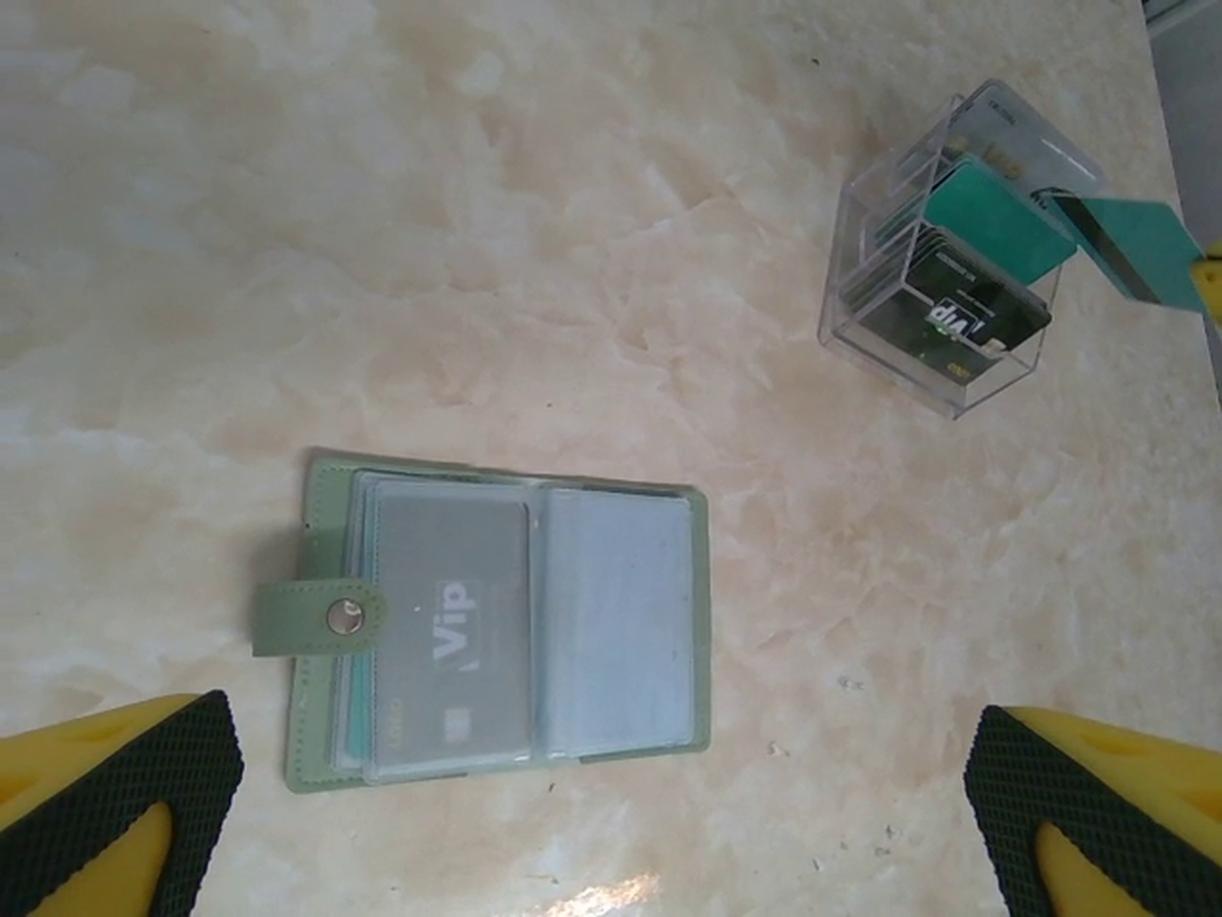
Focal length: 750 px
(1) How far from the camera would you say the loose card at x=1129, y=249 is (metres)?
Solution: Looking through the camera, the loose card at x=1129, y=249 is about 0.301m away.
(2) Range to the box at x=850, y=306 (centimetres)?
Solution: In this image, the depth of the box at x=850, y=306 is roughly 36.7cm.
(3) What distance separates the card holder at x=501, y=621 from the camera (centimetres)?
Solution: The card holder at x=501, y=621 lies at roughly 26.5cm from the camera.
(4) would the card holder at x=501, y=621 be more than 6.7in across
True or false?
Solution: false
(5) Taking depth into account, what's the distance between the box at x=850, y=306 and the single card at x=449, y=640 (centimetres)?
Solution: The vector from the box at x=850, y=306 to the single card at x=449, y=640 has a length of 24.8cm.
